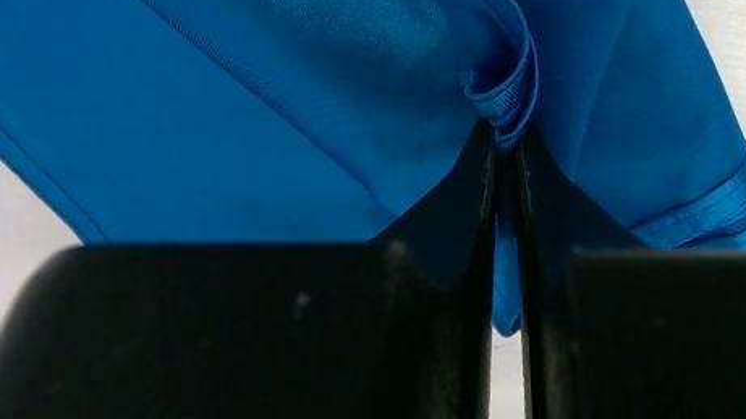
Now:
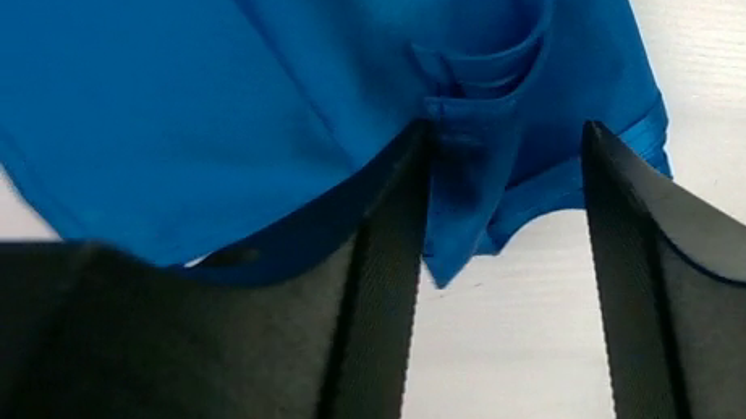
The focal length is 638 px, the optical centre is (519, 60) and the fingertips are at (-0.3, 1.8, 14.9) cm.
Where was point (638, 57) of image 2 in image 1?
[724, 114]
